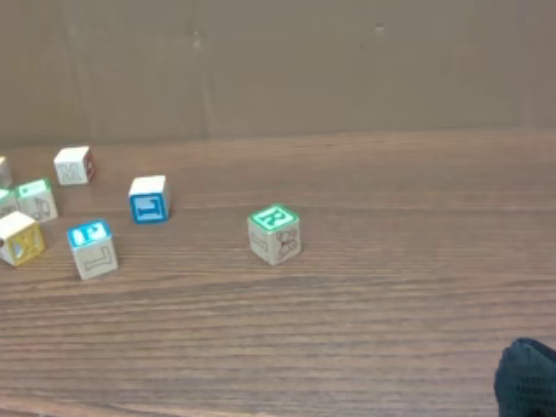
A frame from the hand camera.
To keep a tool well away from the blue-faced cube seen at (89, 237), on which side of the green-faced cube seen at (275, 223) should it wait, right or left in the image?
right
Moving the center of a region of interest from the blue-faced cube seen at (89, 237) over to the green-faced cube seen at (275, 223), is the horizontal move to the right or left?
right
